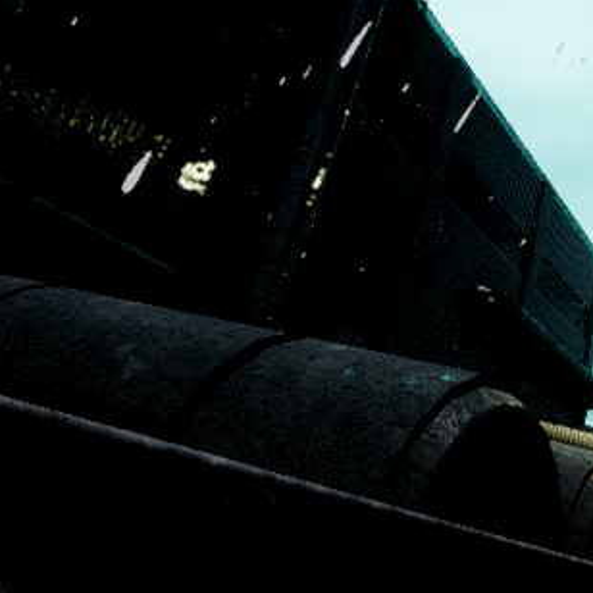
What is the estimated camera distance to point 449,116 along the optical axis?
1795 cm

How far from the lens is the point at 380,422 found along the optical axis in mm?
2741

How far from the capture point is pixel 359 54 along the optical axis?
12.3m

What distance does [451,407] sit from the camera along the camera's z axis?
2849mm

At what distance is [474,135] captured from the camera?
19.7 metres

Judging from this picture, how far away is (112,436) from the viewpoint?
1232mm

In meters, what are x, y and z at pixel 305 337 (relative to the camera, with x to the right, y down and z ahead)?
(0.06, 0.22, 3.81)

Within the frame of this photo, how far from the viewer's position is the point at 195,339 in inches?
153

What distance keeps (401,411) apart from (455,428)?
23 centimetres

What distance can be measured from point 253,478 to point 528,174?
78.4 ft

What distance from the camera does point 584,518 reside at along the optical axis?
4179mm

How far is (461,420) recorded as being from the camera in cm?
280

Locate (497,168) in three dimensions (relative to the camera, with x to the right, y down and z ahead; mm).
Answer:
(6994, -4515, 21114)

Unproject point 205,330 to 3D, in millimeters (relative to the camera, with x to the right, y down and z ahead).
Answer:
(-580, 191, 4004)
